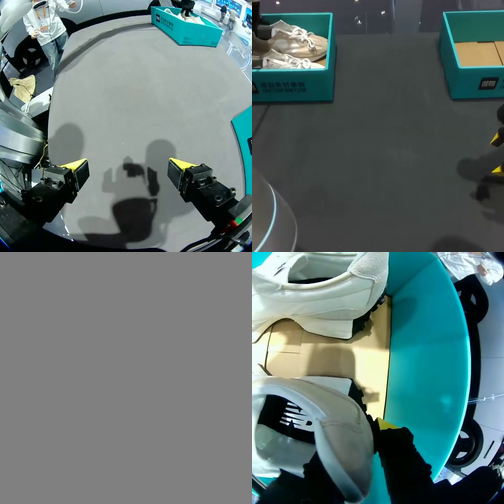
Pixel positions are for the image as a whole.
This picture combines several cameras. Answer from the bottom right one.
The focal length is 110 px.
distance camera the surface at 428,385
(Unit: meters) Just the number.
0.108
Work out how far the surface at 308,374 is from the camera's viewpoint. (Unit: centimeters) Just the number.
13.9
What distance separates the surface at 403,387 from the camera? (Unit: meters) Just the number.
0.147
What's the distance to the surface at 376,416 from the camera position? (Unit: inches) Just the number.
7.2
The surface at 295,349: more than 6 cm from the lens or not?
Yes.
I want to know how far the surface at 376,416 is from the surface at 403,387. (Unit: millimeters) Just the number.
75
